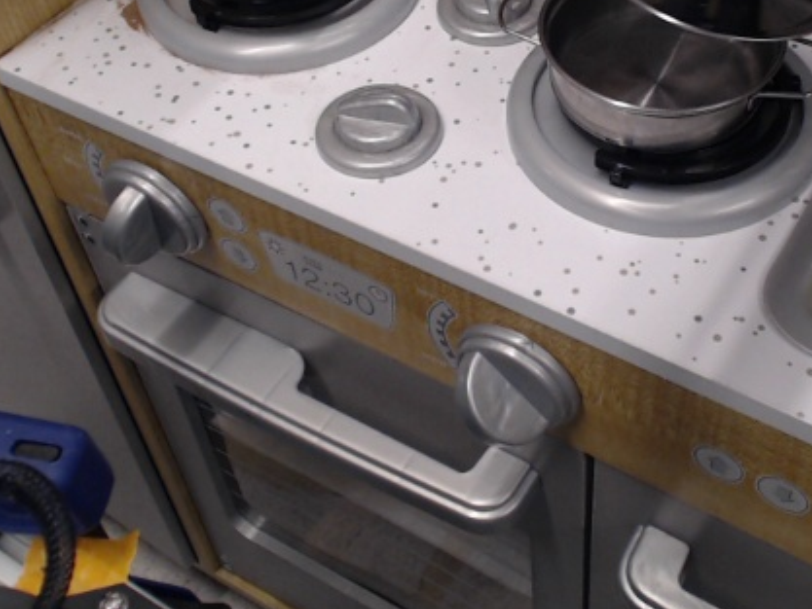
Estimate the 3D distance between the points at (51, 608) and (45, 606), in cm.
0.2
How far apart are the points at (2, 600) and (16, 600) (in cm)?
0.3
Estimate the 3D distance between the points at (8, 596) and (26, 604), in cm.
0.5
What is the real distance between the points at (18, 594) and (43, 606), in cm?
0.7
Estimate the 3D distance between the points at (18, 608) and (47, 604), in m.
0.006
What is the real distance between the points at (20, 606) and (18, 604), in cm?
0.1
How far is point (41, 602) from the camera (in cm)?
26.7
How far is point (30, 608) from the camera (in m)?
0.266
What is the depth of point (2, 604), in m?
0.267
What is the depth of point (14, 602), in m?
0.267
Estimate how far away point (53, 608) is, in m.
0.266
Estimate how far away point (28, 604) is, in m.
0.267
